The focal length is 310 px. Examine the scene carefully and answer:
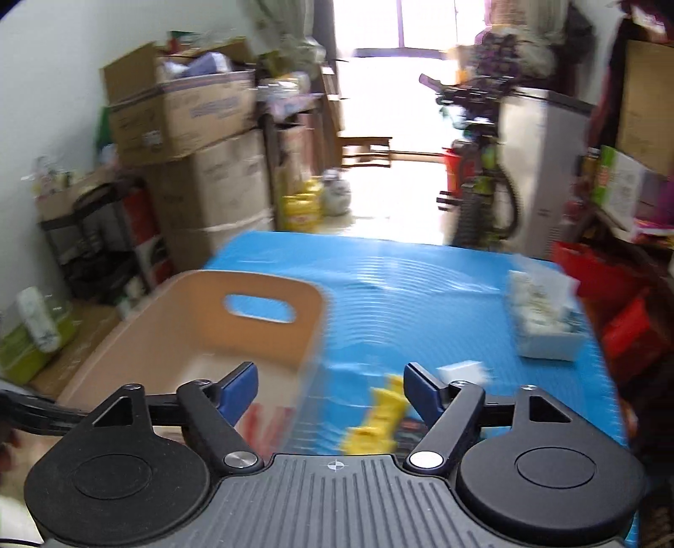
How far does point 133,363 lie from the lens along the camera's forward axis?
10.90 inches

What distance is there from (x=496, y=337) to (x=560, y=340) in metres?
0.094

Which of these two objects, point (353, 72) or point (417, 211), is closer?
point (417, 211)

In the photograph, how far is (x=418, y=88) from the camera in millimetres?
2391

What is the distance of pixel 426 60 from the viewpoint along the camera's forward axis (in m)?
2.189

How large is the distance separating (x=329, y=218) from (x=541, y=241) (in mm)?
1157

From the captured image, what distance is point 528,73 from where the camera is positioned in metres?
1.154

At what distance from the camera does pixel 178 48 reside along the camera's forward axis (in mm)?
1031

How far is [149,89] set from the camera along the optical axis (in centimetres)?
58.6

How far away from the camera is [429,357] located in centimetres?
36.9

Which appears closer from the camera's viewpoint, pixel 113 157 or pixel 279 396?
pixel 279 396

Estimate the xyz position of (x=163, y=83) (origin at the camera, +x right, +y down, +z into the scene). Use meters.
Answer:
(-0.438, -0.547, 0.578)

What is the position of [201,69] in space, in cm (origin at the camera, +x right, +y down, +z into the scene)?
(-41.8, -71.5, 73.1)

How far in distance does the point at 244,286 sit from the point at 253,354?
0.092 m

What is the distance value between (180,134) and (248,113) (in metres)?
0.371

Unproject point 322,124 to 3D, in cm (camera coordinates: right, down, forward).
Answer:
(-7.7, -105.4, 172.5)

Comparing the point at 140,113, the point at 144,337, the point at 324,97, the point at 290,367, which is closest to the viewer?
the point at 144,337

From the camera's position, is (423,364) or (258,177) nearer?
(423,364)

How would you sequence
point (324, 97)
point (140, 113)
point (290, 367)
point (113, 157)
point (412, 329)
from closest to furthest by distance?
point (290, 367) < point (412, 329) < point (140, 113) < point (113, 157) < point (324, 97)

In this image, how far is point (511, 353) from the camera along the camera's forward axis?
14.06 inches

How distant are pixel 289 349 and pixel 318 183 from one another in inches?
60.37

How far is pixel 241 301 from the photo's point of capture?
1.573 feet

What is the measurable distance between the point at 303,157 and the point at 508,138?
1173 millimetres
